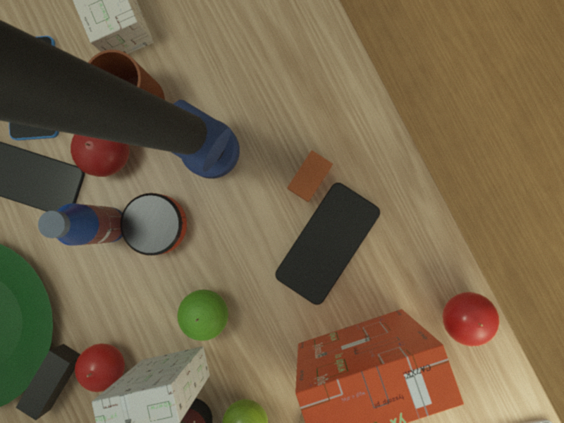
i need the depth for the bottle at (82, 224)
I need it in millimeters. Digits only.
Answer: 574
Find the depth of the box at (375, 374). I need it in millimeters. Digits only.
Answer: 479
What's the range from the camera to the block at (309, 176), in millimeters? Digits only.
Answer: 663
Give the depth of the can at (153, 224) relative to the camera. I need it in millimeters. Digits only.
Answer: 666
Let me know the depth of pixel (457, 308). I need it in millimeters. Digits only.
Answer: 628
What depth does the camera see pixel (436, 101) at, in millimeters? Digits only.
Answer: 1437
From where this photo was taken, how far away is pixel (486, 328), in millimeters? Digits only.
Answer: 615
